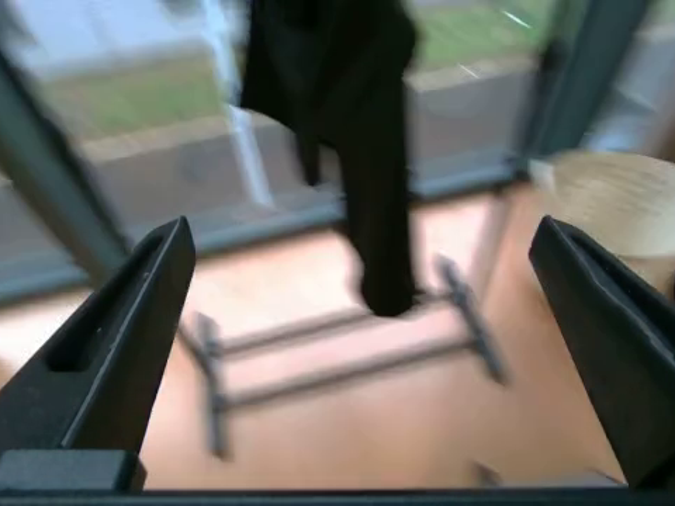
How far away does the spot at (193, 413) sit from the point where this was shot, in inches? 44.8 inches
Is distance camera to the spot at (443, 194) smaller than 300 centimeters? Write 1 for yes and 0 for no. 1
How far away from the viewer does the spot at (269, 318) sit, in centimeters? 123.1 centimeters
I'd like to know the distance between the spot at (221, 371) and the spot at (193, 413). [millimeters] 121 millimeters
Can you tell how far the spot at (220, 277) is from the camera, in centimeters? 131.1 centimeters
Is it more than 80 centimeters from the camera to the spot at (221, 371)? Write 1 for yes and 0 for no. 1
